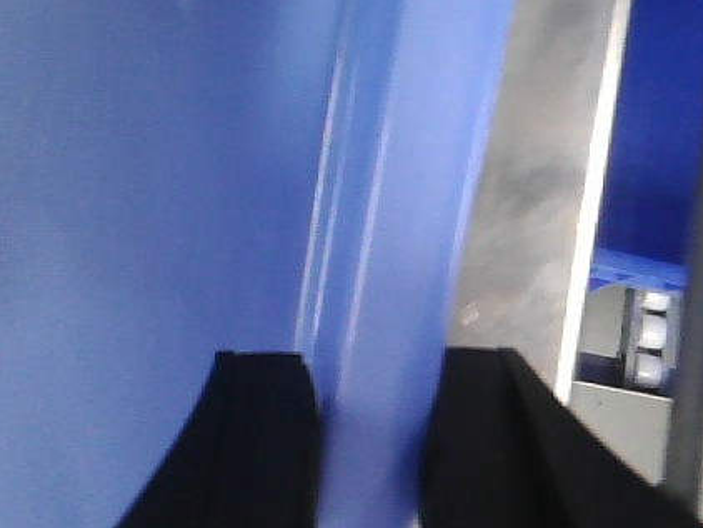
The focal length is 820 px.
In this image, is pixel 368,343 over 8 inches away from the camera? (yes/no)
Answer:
no
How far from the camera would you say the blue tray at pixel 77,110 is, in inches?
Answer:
8.1 inches
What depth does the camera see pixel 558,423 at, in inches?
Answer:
3.7 inches
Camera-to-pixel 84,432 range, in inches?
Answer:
8.2 inches
